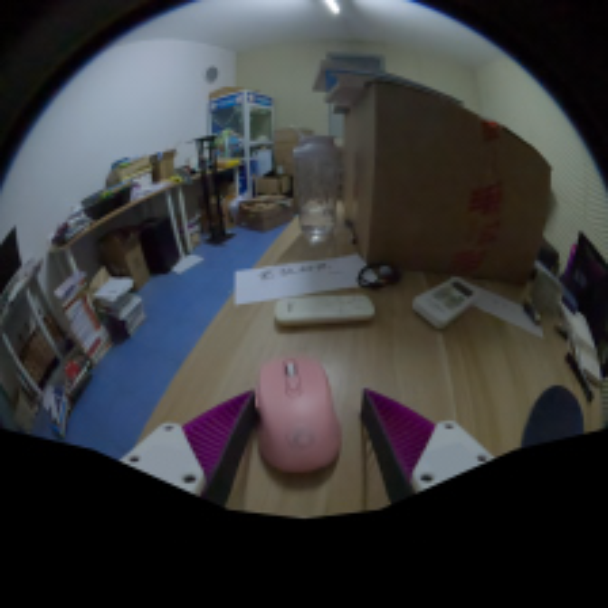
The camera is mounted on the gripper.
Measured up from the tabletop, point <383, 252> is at 2.9 centimetres.
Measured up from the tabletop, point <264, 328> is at 0.0 centimetres.
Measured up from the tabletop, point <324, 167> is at 15.5 centimetres.
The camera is 19.6 centimetres above the tabletop.
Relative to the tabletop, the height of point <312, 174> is 14.0 centimetres.
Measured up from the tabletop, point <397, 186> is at 14.4 centimetres.
